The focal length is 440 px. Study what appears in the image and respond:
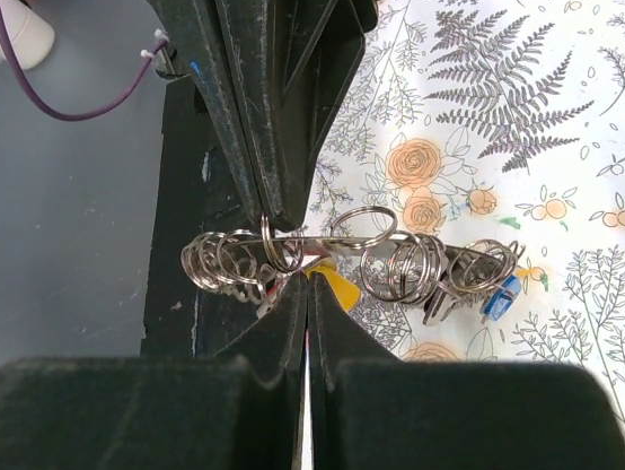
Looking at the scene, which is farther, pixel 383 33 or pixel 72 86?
pixel 72 86

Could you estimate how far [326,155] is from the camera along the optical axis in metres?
0.36

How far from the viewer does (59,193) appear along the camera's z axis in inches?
19.31

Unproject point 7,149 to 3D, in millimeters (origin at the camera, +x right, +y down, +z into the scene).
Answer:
(-397, -111, 569)

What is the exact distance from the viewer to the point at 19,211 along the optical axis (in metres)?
0.51

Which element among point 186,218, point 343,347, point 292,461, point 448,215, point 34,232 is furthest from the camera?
point 34,232

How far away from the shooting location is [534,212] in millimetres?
276

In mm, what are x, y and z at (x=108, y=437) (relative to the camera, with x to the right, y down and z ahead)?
(-14, 14, 30)

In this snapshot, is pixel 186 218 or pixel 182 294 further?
pixel 186 218

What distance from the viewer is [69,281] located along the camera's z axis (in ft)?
1.43

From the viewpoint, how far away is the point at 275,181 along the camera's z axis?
123mm

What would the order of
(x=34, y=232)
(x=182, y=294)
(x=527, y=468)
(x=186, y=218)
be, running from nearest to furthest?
(x=527, y=468) < (x=182, y=294) < (x=186, y=218) < (x=34, y=232)

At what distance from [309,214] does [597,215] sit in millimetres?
191

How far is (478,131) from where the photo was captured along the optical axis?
30.8cm

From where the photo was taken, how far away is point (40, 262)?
1.522 feet

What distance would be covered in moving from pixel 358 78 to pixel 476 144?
0.390 ft

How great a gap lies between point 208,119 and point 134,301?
18.3 cm

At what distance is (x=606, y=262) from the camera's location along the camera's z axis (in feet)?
0.82

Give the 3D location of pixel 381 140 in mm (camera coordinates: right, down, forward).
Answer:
(53, -72, 338)

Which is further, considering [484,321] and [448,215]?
[448,215]

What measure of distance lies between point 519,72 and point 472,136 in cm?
5.7

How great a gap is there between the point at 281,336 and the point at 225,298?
0.27 metres

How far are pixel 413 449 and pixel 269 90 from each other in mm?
103
